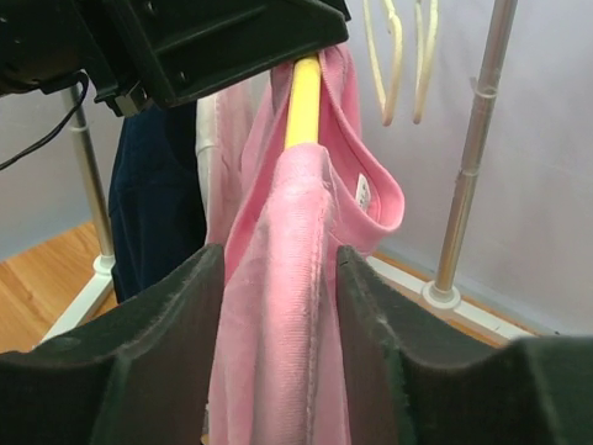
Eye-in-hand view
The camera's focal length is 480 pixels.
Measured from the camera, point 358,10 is 695 millimeters away.
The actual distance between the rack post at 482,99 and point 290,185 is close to 413 millimeters.
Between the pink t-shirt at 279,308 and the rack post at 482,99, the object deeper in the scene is the rack post.
